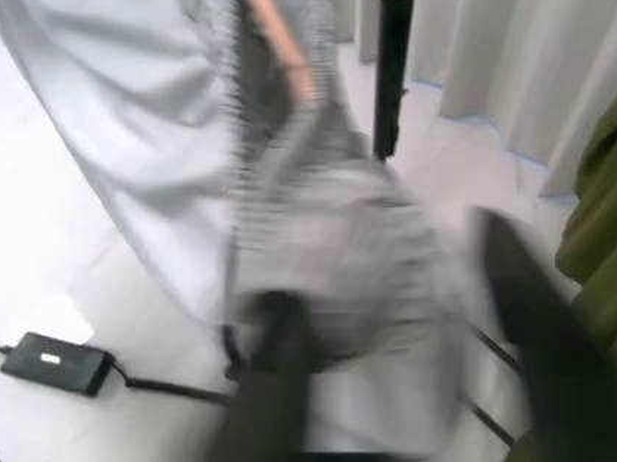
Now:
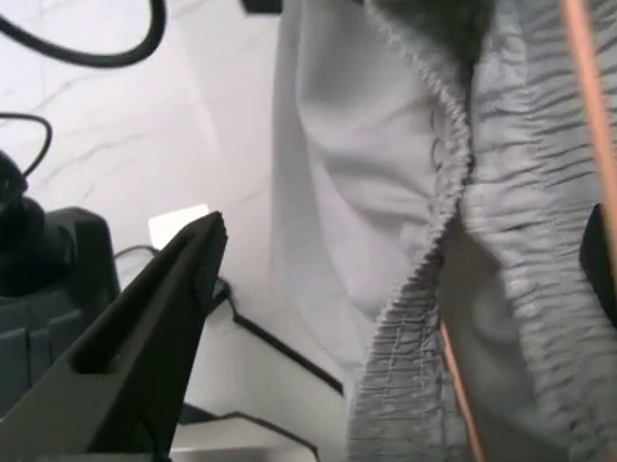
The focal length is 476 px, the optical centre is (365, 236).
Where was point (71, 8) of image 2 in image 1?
out of view
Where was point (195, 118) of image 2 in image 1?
[3, 193]
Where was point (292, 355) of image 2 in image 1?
[203, 395]
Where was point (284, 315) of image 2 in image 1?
[180, 359]
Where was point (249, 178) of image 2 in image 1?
[91, 235]
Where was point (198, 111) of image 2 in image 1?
[4, 184]
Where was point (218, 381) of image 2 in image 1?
[132, 457]
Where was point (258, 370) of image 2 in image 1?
[172, 426]
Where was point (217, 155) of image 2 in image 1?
[44, 223]
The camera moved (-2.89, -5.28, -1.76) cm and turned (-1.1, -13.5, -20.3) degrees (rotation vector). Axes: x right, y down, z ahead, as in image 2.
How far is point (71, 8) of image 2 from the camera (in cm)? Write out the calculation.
Same point in image 1: out of view, so can't triangulate
Estimated depth ~ 172.3 cm
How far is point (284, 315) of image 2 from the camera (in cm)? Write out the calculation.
Same point in image 1: (180, 359)
Lens distortion: small
With the camera's turn undone = (180, 359) rotated by (1.1, 13.5, 20.3) degrees = (272, 294)
Disparity in y = 294 - 315 = -21 px
Pixels from centre = 294 - 236 = 58 px
Depth = (focal length * move down - pixels from centre * move ahead) / disparity = (476 * (-5.28) - 58 * (-1.76)) / (-21) = (-2513.28 - (-102.08)) / (-21) = -2411.2 / (-21) = 114.8 cm
